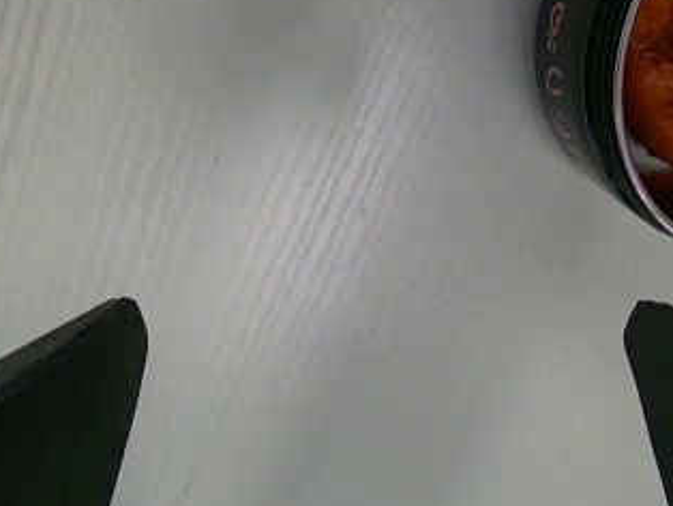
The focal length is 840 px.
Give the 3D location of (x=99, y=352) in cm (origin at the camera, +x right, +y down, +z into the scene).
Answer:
(-3.6, 1.5, 13.2)

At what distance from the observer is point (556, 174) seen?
11.30 inches

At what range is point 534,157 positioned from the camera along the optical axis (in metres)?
0.284

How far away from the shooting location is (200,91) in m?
0.259

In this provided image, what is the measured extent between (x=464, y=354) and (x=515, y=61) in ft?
0.356

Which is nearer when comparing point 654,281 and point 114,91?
point 114,91

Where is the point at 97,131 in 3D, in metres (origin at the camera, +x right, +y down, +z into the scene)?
(-0.072, -0.037, 0.259)

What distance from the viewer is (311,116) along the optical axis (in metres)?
0.267

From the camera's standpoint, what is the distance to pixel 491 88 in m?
0.272

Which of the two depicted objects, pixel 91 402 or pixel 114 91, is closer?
pixel 91 402

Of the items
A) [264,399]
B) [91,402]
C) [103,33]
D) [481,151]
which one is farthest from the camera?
[264,399]

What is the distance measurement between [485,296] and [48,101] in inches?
6.28

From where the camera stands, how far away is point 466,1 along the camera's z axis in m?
0.260

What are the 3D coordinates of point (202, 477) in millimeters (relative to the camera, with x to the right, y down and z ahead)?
(-48, 81, 311)

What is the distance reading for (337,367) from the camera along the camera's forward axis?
0.302 metres

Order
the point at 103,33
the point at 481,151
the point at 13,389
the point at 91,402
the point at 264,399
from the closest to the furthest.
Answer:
the point at 13,389, the point at 91,402, the point at 103,33, the point at 481,151, the point at 264,399

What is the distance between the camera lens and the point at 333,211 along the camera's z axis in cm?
28.0

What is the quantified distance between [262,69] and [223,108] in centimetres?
1.7

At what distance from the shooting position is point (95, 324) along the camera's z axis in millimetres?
133

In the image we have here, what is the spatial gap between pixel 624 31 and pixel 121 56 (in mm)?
145

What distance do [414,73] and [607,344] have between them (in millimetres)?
132

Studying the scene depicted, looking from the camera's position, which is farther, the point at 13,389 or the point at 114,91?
the point at 114,91

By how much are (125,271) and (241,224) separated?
0.040 meters
